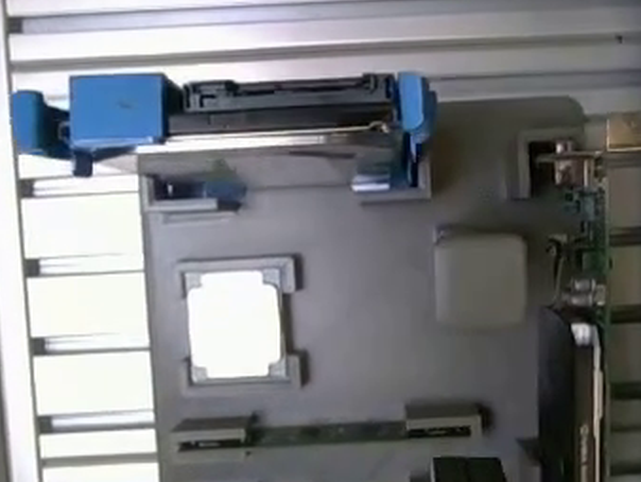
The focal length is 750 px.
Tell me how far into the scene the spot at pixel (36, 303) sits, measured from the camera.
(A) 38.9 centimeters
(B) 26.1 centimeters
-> (A)
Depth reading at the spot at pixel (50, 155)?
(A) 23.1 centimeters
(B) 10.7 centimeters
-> (A)
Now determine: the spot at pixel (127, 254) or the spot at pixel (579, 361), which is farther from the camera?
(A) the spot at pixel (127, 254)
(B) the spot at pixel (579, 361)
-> (A)
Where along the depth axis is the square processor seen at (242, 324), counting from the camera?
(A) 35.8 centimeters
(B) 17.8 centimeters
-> (A)
